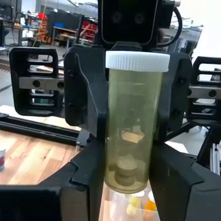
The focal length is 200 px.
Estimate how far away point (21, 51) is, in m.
0.152
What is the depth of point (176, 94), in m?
0.140
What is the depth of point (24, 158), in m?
0.537
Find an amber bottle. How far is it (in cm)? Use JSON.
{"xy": [133, 123], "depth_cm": 8.5}
